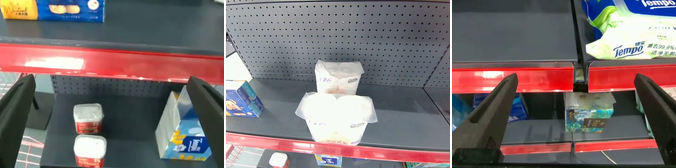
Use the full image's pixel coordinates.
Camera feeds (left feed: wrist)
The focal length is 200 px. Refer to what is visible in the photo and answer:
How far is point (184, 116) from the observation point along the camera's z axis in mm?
471

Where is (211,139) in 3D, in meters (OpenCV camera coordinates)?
(0.050, 0.028, 0.103)

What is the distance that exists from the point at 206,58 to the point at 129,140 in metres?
0.419

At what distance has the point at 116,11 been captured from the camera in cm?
34.2

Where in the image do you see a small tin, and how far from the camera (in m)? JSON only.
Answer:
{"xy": [88, 119], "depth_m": 0.595}

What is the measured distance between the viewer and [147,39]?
289 millimetres

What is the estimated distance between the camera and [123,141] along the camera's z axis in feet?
2.066

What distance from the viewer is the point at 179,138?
0.517 metres

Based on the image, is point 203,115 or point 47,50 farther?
point 47,50

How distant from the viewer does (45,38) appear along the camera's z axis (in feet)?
0.902

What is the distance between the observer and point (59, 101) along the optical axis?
712mm

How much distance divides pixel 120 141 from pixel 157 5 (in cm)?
42.0

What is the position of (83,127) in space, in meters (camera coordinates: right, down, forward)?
(-0.090, 0.137, 0.612)

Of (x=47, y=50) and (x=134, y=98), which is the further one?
(x=134, y=98)

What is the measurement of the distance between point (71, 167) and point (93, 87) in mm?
296

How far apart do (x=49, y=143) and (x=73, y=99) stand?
18.9 cm

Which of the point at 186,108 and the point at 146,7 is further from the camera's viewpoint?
the point at 186,108

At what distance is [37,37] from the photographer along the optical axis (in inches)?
10.88

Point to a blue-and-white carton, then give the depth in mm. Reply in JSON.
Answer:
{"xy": [185, 130], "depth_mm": 492}
